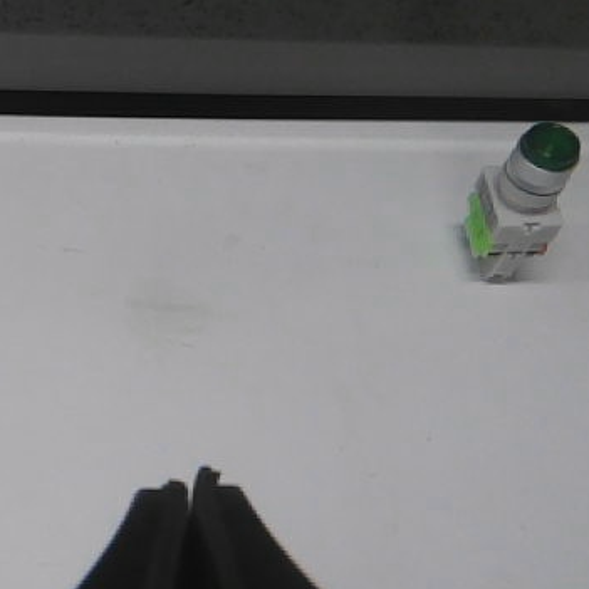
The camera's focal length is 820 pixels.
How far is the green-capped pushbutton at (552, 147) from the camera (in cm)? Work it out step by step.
True span ≈ 2.4 cm
Edge pixels: (519, 147), (579, 147)
Span in pixels = 579 - 519 = 60 px
Depth = focal length * true span / span in pixels = 820 * 2.4 / 60 = 32.8 cm
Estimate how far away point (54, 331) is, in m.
0.38
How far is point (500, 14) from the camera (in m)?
0.40
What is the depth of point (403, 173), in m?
0.45
